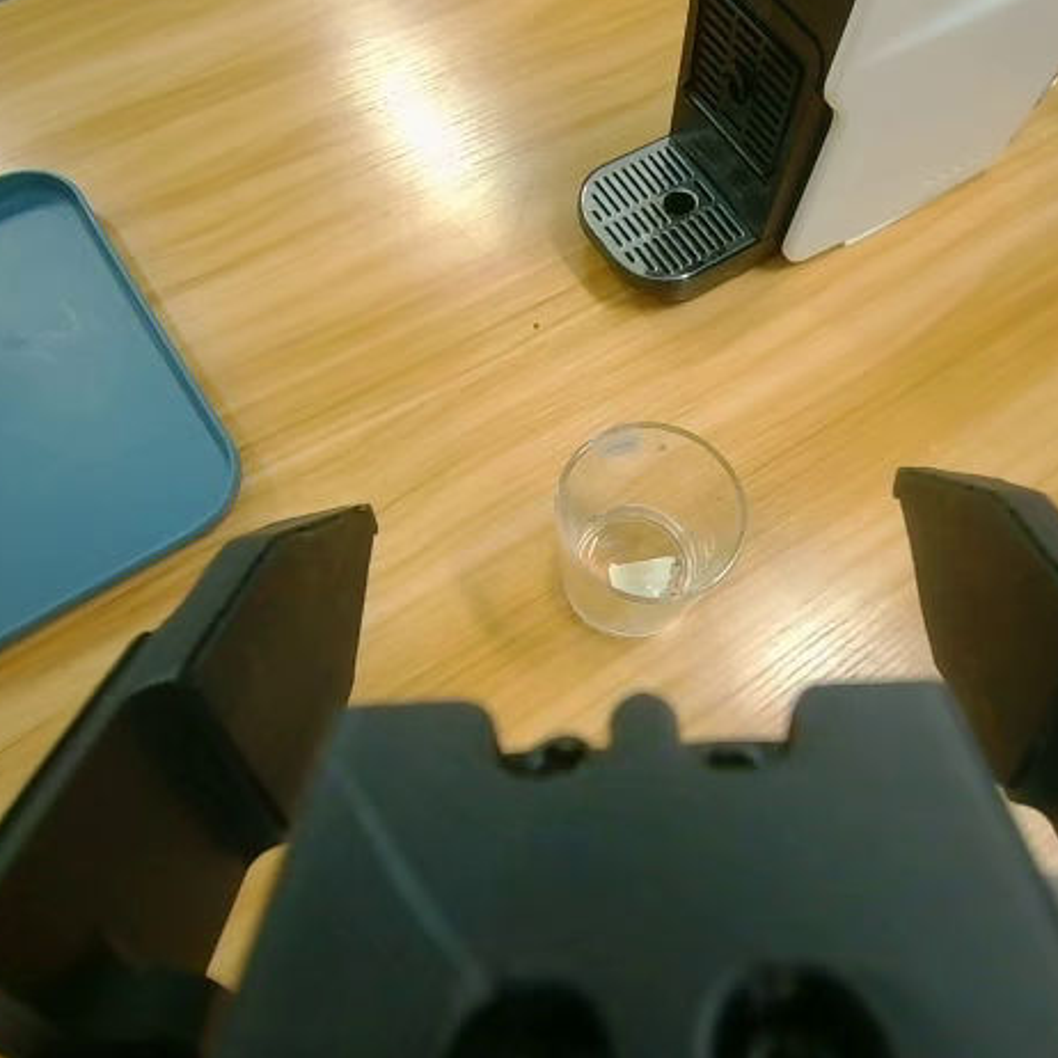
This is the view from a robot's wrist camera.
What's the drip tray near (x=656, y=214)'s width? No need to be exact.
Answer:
0.09 meters
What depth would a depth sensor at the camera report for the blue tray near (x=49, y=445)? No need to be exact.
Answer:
0.32 meters
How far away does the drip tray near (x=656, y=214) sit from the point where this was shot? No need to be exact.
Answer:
0.36 meters
